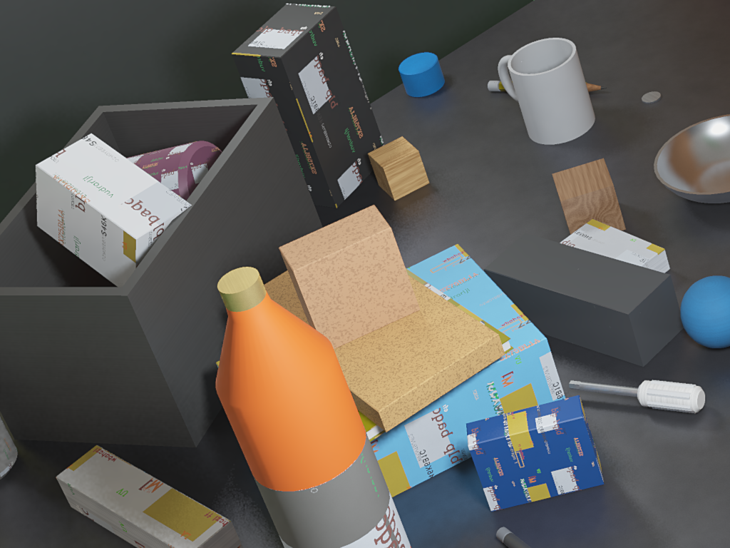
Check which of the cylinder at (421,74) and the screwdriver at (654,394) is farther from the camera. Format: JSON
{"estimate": "cylinder"}
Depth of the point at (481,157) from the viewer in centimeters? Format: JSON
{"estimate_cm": 205}
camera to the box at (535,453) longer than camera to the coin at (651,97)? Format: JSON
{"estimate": false}
